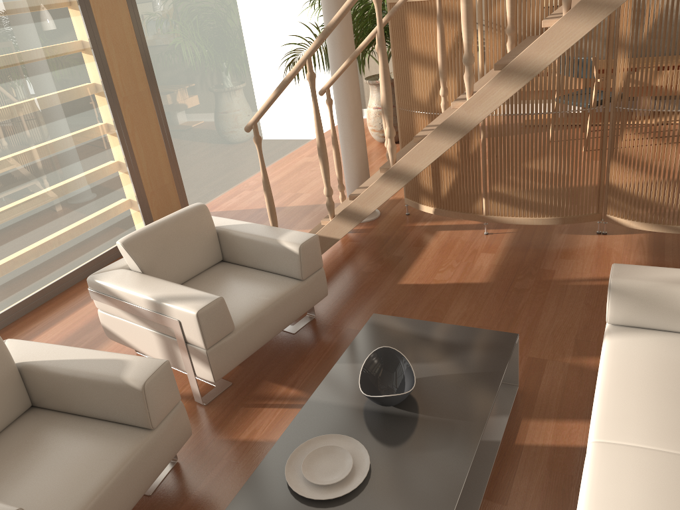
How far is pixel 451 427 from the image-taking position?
213cm

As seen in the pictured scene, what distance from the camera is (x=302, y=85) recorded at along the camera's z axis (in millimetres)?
7046

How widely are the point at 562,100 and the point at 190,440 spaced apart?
2.90 m

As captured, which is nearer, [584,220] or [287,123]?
[584,220]

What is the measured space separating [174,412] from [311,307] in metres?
1.09

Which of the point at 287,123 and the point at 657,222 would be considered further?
the point at 287,123

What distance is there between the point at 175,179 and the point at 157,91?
767mm

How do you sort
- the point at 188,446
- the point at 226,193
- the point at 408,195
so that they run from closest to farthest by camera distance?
the point at 188,446 < the point at 408,195 < the point at 226,193

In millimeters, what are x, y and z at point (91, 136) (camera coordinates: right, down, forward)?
(-1866, -890, 4419)

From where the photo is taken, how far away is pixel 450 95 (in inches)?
156

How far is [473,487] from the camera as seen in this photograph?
2228mm

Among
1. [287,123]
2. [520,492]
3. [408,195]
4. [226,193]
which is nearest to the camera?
[520,492]

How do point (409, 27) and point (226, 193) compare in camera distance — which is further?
point (226, 193)

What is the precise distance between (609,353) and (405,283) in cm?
162

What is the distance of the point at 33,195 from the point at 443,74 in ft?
9.42

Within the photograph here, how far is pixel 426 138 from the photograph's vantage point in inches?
116

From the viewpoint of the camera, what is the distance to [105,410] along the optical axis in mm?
2263

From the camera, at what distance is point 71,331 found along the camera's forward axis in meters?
3.76

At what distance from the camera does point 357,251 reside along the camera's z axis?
427 centimetres

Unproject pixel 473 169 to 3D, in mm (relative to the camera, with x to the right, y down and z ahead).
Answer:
(923, -592, 4082)

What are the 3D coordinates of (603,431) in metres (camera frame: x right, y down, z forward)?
(0.85, 0.57, 1.91)

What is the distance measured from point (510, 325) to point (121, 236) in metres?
3.16

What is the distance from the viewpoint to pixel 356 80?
14.2 ft
